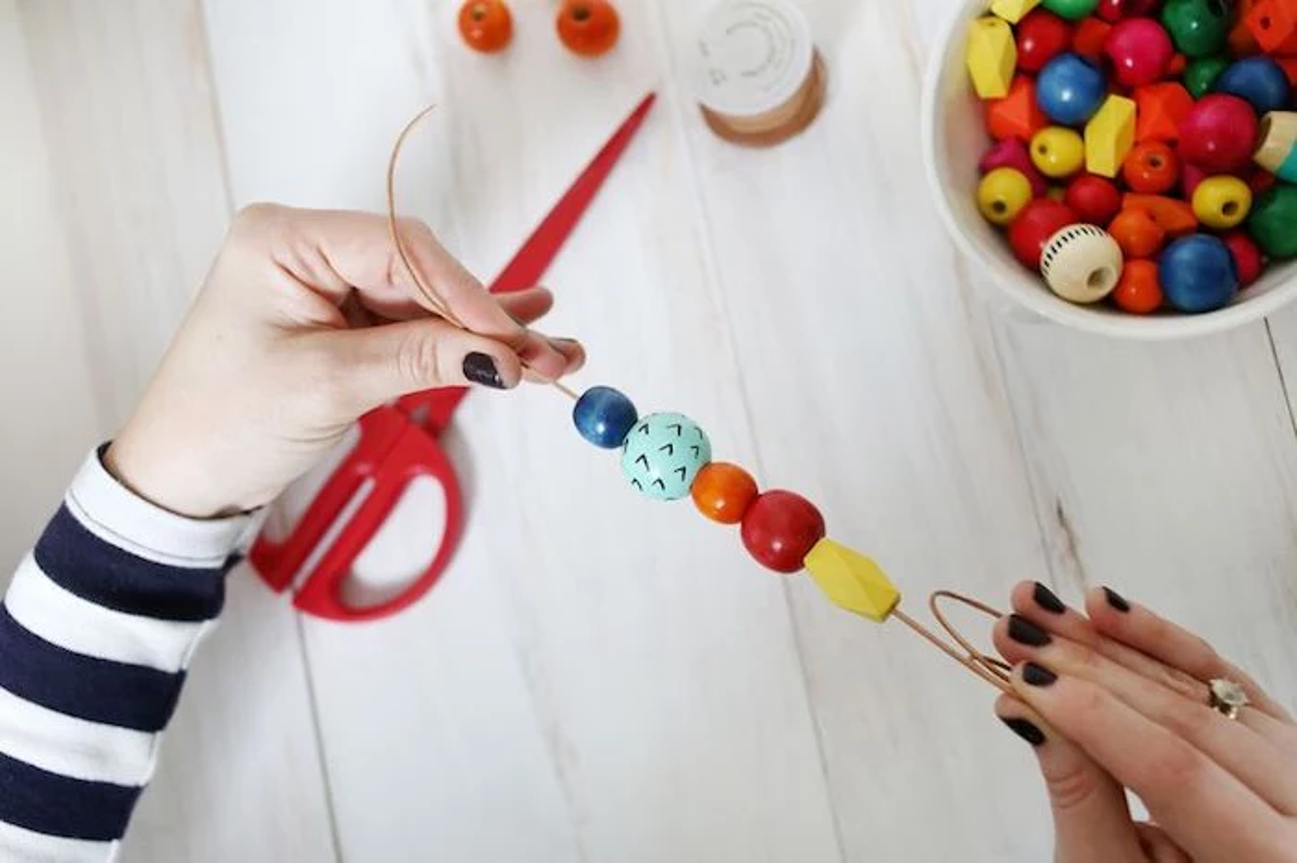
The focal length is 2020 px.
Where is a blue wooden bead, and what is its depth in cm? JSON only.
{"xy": [664, 456], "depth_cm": 54.2}
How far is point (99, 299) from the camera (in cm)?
70.5
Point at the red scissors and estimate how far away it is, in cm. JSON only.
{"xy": [412, 445], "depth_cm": 67.2}
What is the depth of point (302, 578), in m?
0.683
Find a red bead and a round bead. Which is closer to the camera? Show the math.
Red bead: at (780, 530), depth ≈ 54.0 cm
Round bead: at (1081, 263), depth ≈ 61.4 cm
Depths: 54.0 < 61.4
Closer to the camera: red bead
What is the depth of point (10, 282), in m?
0.707
